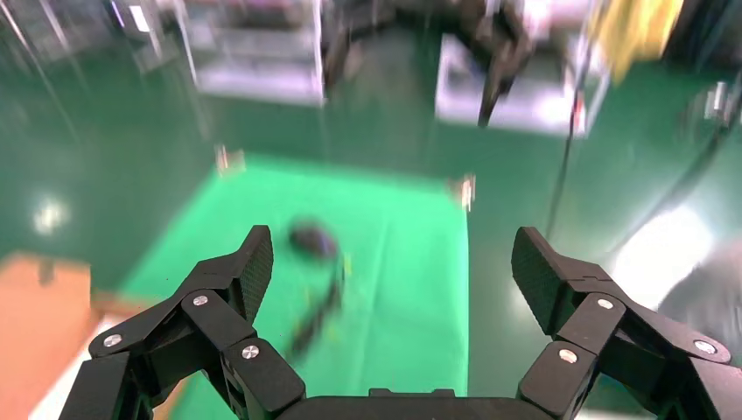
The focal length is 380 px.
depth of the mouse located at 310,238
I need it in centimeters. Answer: approximately 64.5 centimeters
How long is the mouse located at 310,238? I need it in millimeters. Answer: approximately 91 millimeters
